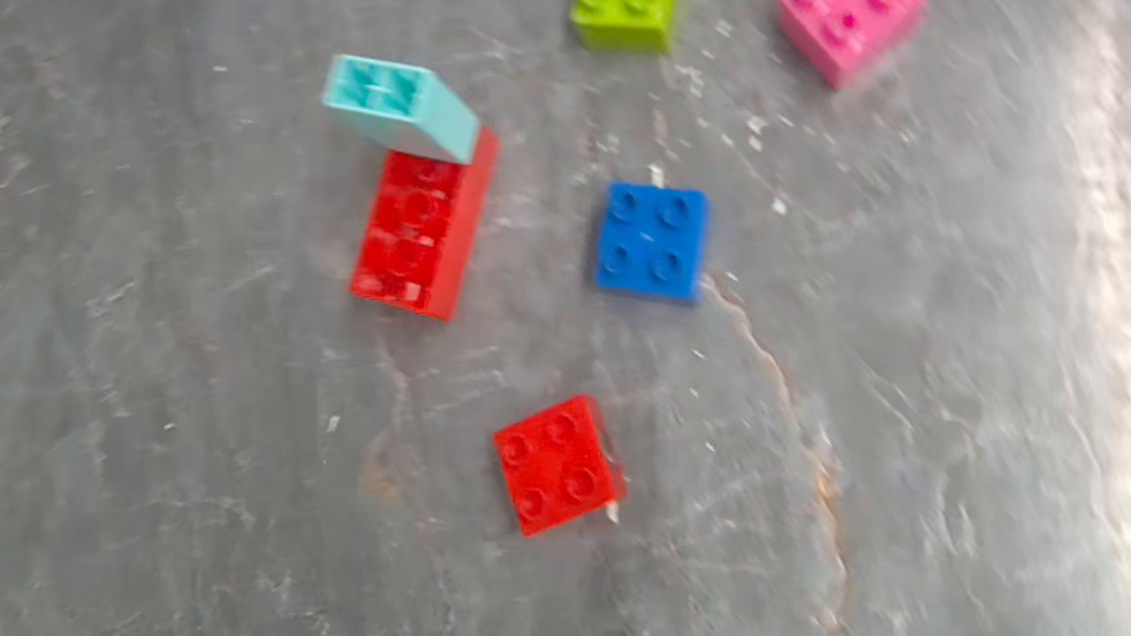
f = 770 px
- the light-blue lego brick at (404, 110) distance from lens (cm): 23.2
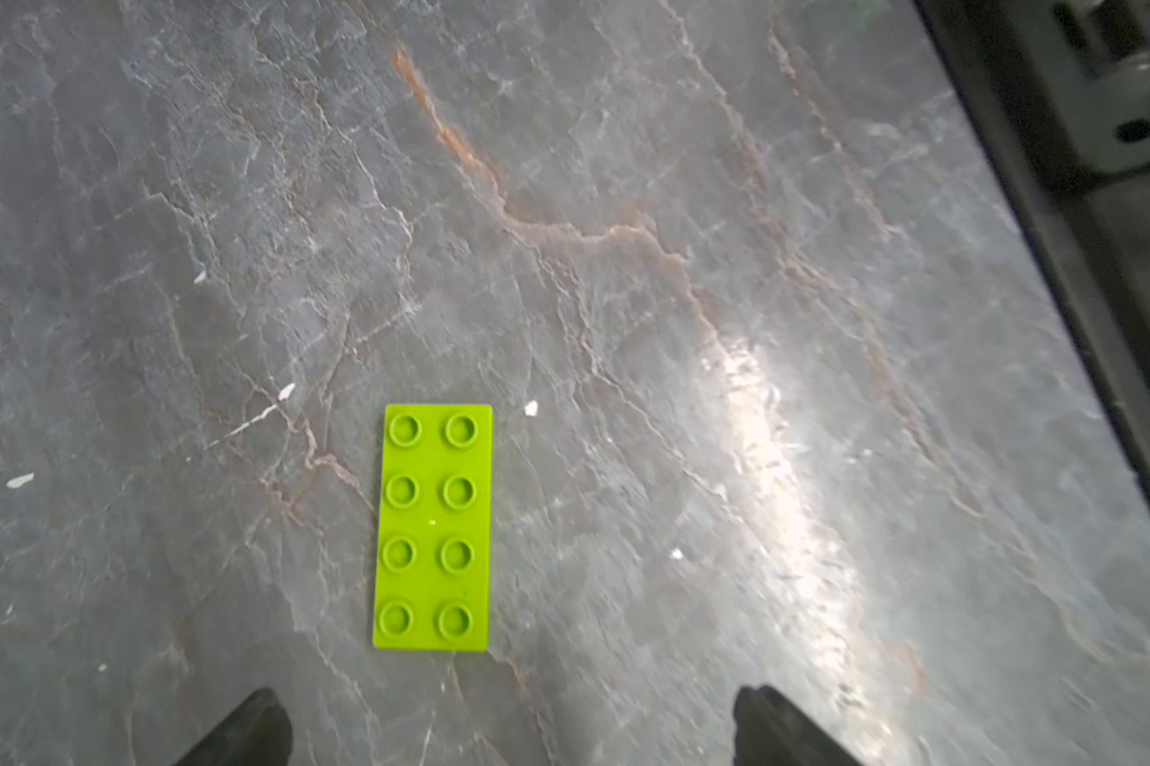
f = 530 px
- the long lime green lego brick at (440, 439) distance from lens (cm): 15.1
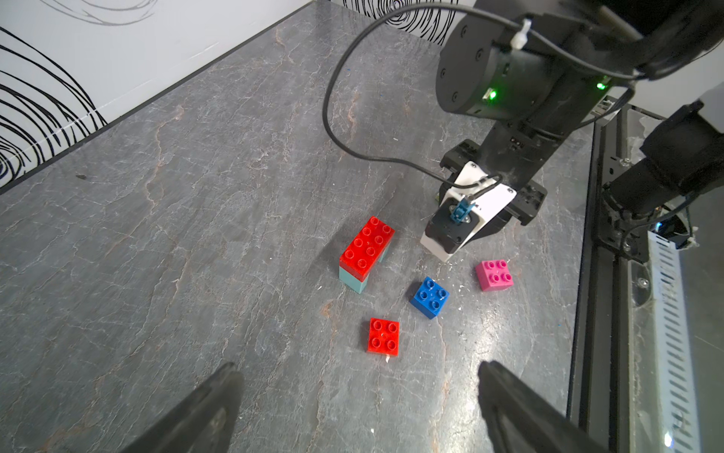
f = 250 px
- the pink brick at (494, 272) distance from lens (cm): 31.5
